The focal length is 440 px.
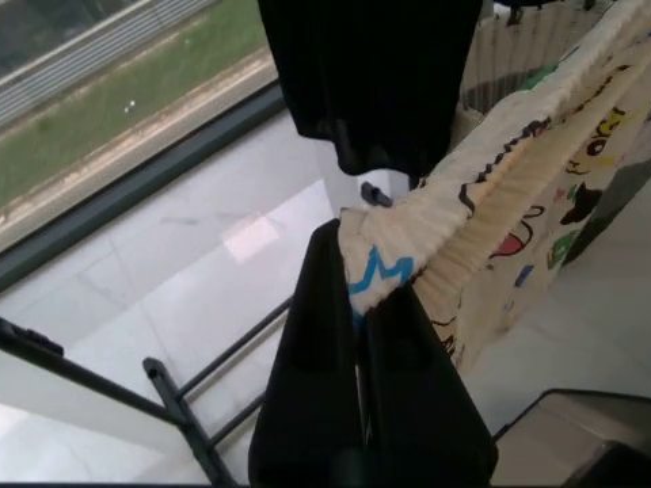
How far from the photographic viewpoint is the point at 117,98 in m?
1.364

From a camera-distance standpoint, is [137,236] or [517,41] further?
[137,236]

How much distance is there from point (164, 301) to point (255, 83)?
0.860 metres

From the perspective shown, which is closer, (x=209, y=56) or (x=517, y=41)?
(x=517, y=41)

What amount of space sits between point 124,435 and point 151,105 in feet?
3.329

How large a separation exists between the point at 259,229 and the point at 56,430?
0.784m

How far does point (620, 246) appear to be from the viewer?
3.608 ft

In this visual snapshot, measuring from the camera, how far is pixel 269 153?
1565 millimetres

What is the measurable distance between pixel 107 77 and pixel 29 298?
2.521 ft

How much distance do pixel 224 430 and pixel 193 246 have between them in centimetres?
61.9

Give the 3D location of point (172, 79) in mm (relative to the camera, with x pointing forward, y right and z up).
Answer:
(1443, -508, 548)

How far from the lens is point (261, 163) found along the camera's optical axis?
1.550 meters

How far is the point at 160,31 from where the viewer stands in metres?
1.339

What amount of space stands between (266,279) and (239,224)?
24.5cm

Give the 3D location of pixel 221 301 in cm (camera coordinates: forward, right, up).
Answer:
(129.2, -30.7, -17.0)

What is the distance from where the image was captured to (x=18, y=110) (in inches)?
47.71

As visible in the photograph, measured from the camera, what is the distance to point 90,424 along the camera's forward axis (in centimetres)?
109.8

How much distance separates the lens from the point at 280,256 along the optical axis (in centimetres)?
134.5

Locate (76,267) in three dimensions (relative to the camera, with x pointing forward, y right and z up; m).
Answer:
(1.454, -0.844, -0.081)

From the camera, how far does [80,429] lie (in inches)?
43.49
